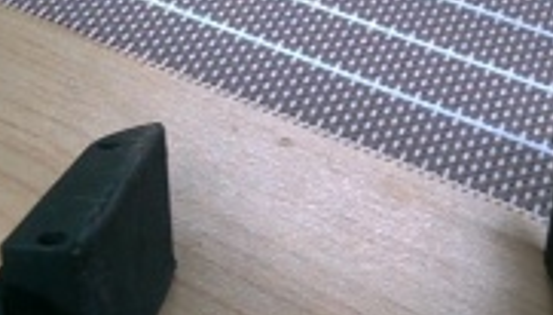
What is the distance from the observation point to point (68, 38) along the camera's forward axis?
0.13 m

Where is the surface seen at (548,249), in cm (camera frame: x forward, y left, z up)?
(10.3, -4.3, -1.5)

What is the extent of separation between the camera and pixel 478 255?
0.10 m

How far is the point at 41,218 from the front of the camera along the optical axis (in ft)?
0.23

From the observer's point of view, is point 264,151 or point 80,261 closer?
point 80,261

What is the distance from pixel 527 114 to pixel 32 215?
0.09 metres

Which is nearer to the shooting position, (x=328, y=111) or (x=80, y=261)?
(x=80, y=261)

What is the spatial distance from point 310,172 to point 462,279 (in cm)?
3.1

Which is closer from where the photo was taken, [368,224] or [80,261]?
[80,261]

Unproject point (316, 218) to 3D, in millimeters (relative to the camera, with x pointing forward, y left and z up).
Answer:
(110, -7, -10)

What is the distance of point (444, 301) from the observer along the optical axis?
10.2cm

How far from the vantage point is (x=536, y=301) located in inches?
4.00

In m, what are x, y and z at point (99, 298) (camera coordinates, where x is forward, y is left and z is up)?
(0.068, 0.018, -0.014)

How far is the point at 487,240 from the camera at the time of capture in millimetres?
107

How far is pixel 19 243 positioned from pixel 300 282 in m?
0.05

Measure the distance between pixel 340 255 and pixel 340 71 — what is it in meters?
0.04

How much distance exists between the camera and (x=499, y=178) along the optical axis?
11.2cm

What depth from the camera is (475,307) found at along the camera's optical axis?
101 mm

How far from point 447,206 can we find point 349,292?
22 mm

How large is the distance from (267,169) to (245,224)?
0.42 inches

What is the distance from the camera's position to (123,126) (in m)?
0.12
